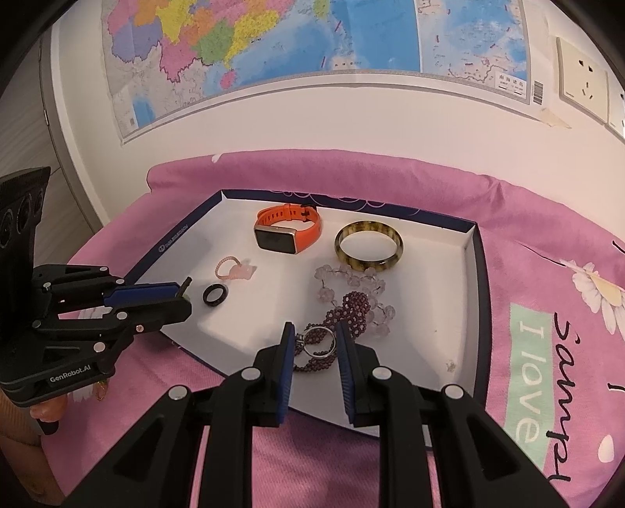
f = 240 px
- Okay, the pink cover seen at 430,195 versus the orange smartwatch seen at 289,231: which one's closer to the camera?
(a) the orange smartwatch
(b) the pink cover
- (a) the orange smartwatch
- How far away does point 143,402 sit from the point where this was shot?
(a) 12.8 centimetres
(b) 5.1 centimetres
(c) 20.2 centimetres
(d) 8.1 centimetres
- (a) 12.8 centimetres
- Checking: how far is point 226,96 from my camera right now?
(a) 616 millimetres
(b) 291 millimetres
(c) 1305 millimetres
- (b) 291 millimetres
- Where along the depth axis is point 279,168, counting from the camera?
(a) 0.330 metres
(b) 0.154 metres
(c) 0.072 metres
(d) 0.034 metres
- (a) 0.330 metres
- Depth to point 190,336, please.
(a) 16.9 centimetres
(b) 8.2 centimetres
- (a) 16.9 centimetres
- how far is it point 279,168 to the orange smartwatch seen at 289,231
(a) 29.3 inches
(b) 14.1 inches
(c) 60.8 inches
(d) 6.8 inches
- (d) 6.8 inches
